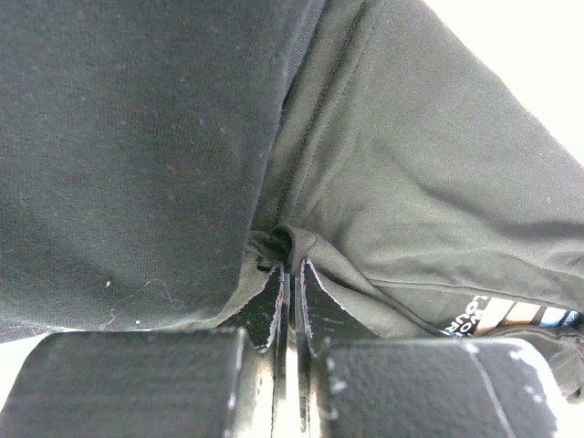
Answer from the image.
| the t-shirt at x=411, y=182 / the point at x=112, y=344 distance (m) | 0.173 |
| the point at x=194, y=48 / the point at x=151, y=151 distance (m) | 0.025 |
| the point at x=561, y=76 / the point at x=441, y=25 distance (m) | 0.097 |
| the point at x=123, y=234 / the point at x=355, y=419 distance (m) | 0.074 |
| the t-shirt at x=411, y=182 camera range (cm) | 18.5 |
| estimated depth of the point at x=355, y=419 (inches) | 1.1 |
